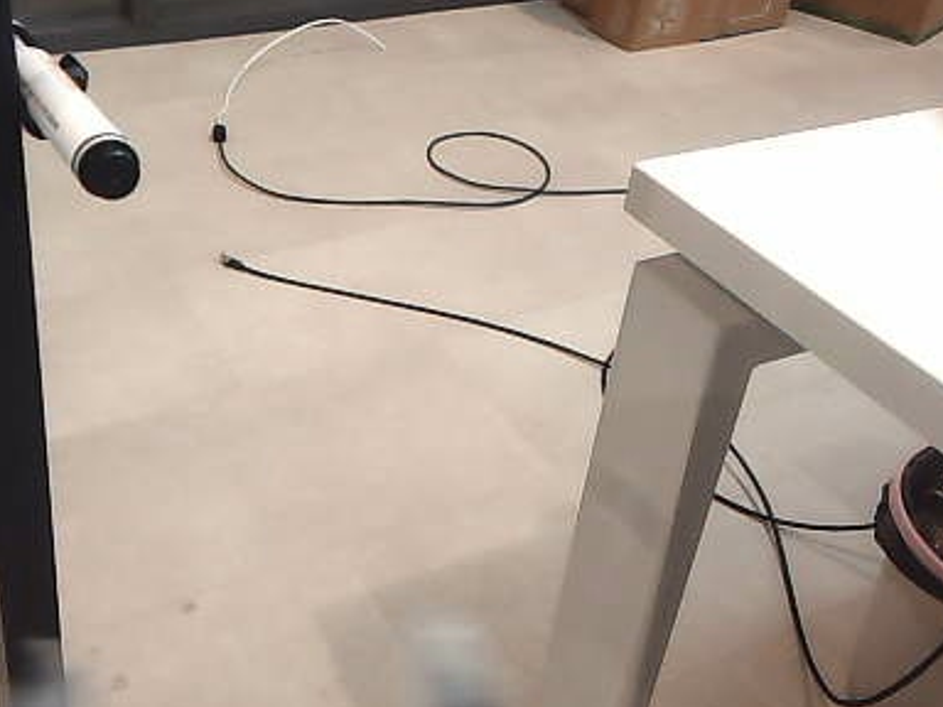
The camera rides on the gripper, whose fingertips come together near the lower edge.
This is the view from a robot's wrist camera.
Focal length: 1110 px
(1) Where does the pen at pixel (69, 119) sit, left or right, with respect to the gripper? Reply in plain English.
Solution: Relative to the gripper, the pen at pixel (69, 119) is on the left.
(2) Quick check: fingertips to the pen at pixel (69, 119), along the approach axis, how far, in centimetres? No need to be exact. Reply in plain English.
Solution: Depth-wise, along the approach, the pen at pixel (69, 119) lies in front of the fingers by 19 centimetres.
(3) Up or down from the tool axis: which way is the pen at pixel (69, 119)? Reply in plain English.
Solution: In the gripper frame, the vertical direction toward the pen at pixel (69, 119) is down.
